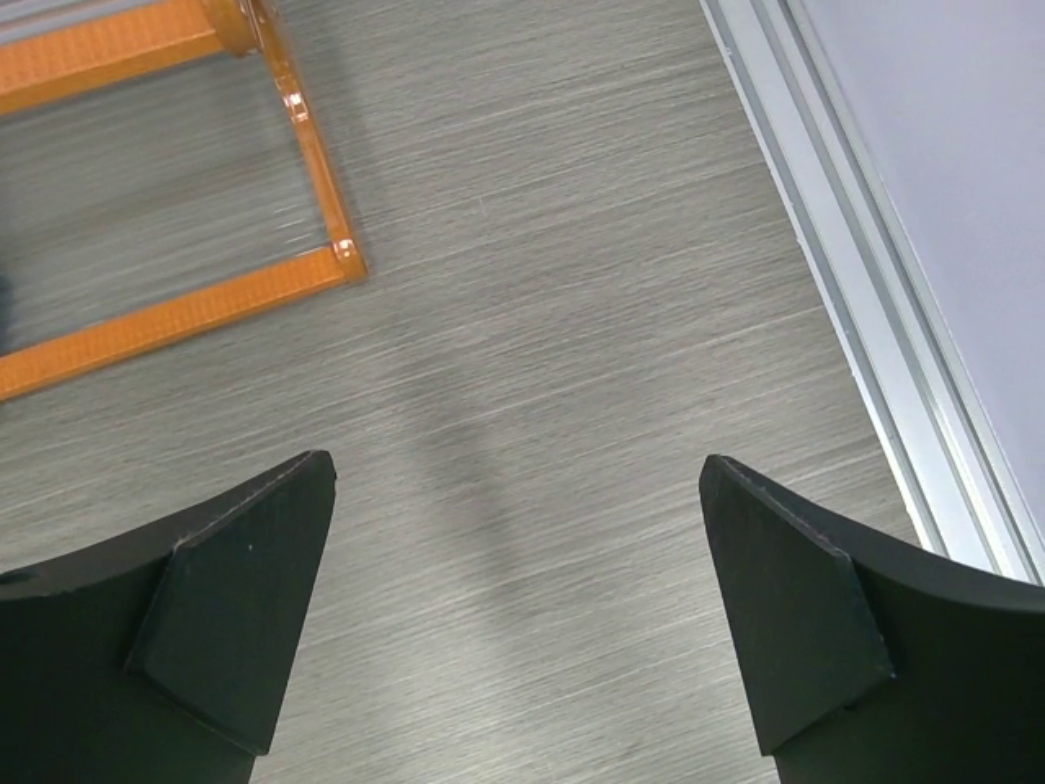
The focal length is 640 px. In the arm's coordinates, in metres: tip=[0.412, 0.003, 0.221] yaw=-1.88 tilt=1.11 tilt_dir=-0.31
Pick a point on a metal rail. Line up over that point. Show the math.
Metal rail: pixel (866, 311)
Going straight down, the gripper lands at: (517, 510)
Gap right in the image ≈ 0.209 m
Gap up in the image ≈ 0.120 m
Image right, in the arm's axes = (cos(yaw), sin(yaw)) = (cos(-1.88), sin(-1.88)) = (-0.304, -0.953)
Image up, in the arm's axes = (-sin(yaw), cos(yaw)) = (0.953, -0.304)
Move = gap right * image right + gap up * image up = 0.209 * (-0.304, -0.953) + 0.120 * (0.953, -0.304) = (0.051, -0.236) m
New position = tip + move = (0.412, 0.003) + (0.051, -0.236) = (0.463, -0.233) m
Distance to move = sqrt(0.051^2 + (-0.236)^2) = 0.241 m
Lined up before moving (within 0.02 m)? 0.241 >= 0.02, so no
